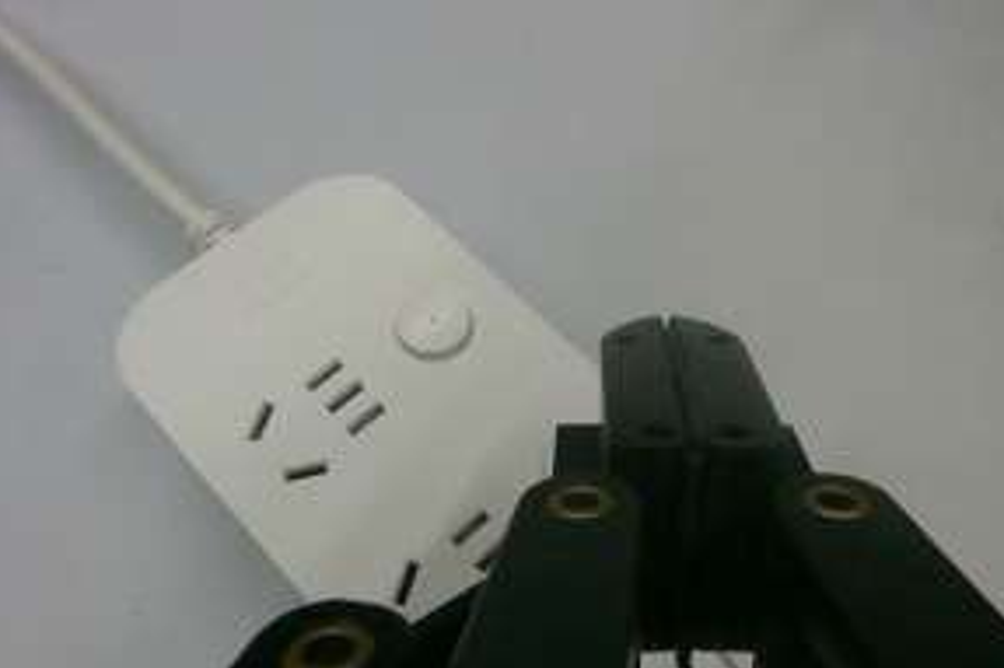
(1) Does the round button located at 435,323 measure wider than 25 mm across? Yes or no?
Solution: no
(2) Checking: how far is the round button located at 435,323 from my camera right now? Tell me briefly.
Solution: Looks like 150 mm.
